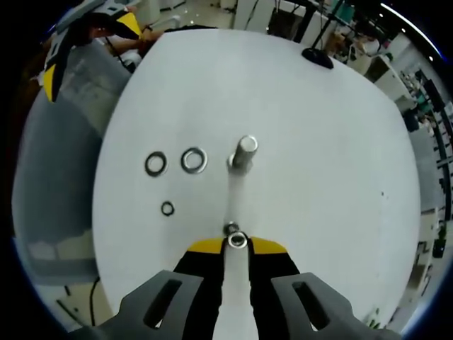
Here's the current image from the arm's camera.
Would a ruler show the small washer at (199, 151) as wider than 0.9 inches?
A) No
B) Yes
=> B
